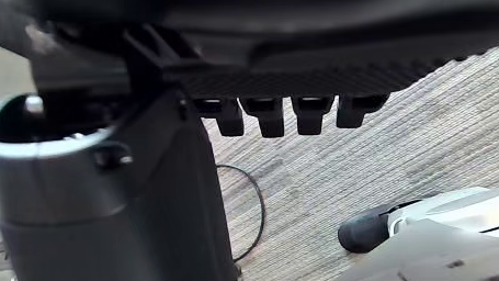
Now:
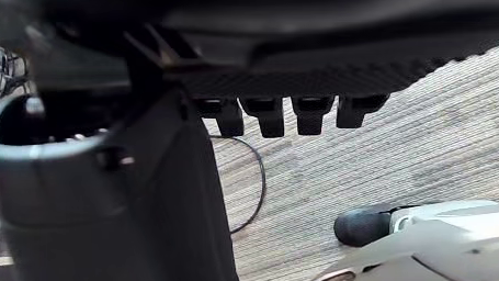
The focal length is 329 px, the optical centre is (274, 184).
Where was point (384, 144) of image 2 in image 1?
[372, 147]
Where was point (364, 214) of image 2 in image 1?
[365, 219]
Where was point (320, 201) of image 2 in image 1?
[321, 213]
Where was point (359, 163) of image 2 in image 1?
[351, 169]
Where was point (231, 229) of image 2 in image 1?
[238, 255]
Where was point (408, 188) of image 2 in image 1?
[404, 186]
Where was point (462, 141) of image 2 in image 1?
[448, 131]
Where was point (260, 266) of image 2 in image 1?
out of view
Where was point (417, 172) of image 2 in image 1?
[410, 169]
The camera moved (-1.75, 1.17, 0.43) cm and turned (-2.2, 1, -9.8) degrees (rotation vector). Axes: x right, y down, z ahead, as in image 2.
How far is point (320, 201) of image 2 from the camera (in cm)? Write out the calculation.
Same point in image 1: (321, 213)
Lens distortion: small
With the camera's turn undone = (321, 213) rotated by (2.2, -1, 9.8) degrees = (311, 207)
Disparity in x = 311 - 320 = -9 px, too small to triangulate
Depth ≈ 58.8 cm
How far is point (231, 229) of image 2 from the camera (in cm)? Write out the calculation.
Same point in image 1: (238, 255)
Lens distortion: small
With the camera's turn undone = (238, 255) rotated by (2.2, -1, 9.8) degrees = (222, 234)
Disparity in x = 222 - 231 = -9 px, too small to triangulate
Depth ≈ 65.1 cm
